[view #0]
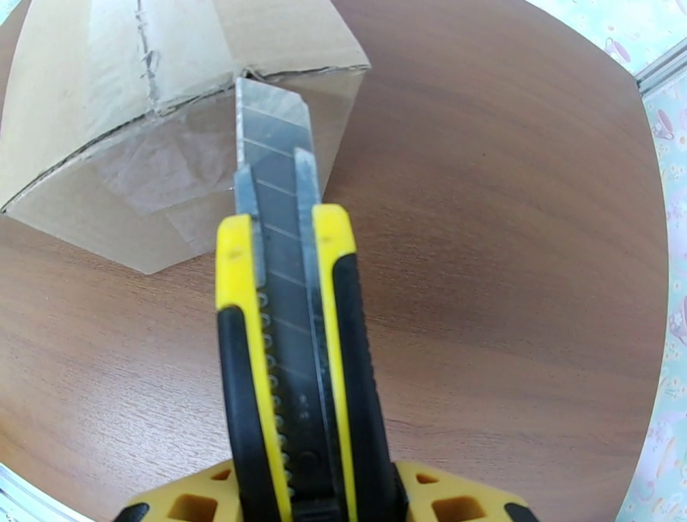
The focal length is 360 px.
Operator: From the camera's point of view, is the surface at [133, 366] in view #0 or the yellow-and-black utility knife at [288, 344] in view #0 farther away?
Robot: the surface at [133, 366] in view #0
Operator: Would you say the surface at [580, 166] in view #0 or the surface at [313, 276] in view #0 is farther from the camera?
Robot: the surface at [580, 166] in view #0
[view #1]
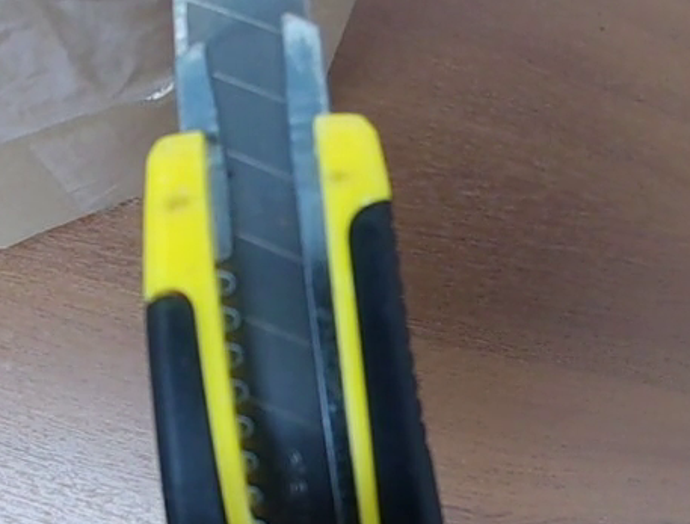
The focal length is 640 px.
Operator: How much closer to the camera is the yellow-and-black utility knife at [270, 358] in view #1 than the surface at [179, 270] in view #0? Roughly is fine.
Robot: 167 mm
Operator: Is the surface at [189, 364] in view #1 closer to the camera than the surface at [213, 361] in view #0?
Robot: yes
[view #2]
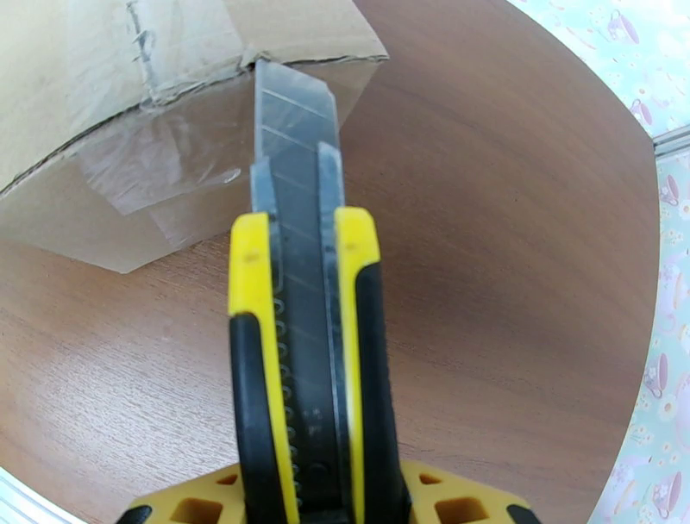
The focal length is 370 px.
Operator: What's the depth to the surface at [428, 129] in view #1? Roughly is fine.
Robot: 250 mm
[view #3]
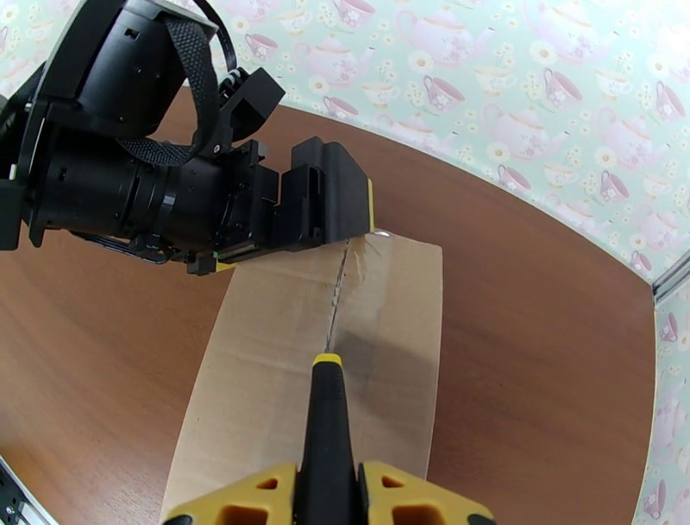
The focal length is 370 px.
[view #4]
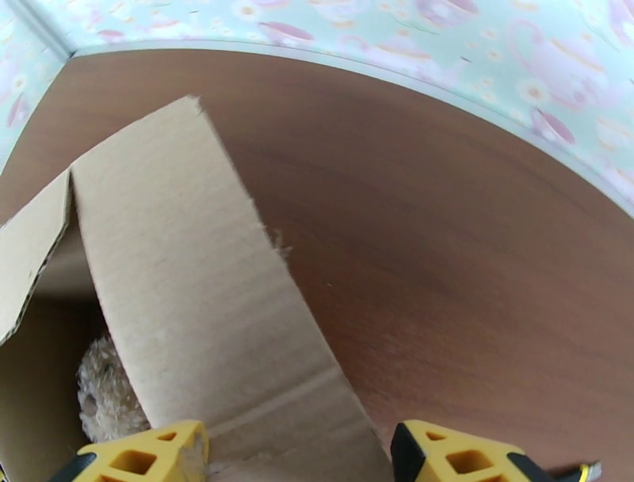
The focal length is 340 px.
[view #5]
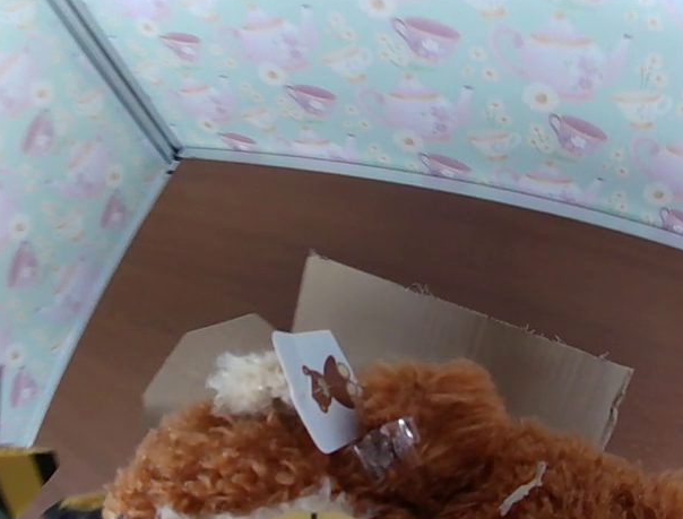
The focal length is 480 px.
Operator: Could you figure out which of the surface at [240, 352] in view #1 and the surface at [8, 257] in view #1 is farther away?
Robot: the surface at [8, 257] in view #1
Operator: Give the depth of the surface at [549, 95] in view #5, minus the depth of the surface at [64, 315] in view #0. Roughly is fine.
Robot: 204 mm
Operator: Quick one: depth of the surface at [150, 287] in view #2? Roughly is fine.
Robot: 217 mm
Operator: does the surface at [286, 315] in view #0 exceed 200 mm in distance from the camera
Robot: no
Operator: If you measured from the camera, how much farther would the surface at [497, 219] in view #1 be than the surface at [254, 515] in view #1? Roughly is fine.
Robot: 182 mm
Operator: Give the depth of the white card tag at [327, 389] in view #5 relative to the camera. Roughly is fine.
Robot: 120 mm
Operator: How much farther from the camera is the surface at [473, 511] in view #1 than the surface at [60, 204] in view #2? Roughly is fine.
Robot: 156 mm
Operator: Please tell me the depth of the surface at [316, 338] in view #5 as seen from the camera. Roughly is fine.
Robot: 130 mm
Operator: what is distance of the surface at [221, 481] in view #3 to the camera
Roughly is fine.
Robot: 145 mm
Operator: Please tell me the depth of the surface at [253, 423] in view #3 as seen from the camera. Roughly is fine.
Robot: 160 mm
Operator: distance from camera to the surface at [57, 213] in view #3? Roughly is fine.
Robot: 129 mm
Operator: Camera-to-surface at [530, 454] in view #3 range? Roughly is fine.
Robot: 326 mm
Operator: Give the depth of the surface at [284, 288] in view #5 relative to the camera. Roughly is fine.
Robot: 555 mm
